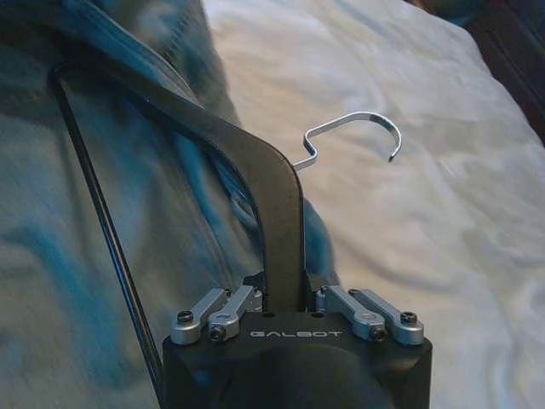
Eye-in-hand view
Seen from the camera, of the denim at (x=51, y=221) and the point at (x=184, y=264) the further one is the point at (x=184, y=264).
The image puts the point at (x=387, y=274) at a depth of 42.3 centimeters.
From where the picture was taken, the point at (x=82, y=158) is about 25.9 centimeters away.
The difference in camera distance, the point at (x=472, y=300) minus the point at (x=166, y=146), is 13.6 centimeters.
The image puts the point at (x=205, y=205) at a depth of 31.1 centimeters.
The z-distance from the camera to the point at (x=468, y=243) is 51.3 centimeters.
